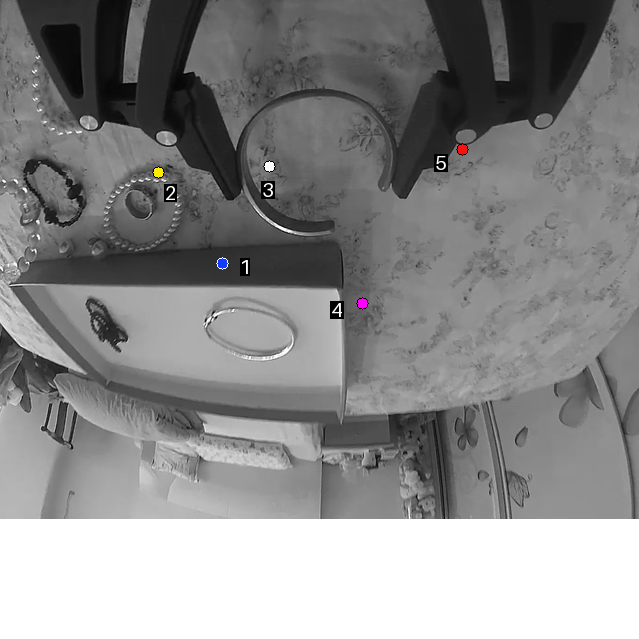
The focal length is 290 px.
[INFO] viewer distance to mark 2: 13.2 cm.
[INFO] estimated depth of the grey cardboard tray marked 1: 14.8 cm.
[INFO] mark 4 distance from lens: 19.3 cm.
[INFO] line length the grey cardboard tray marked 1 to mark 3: 5.7 cm.
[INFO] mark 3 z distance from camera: 13.2 cm.
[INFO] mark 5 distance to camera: 12.0 cm.
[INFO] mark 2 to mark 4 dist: 15.3 cm.
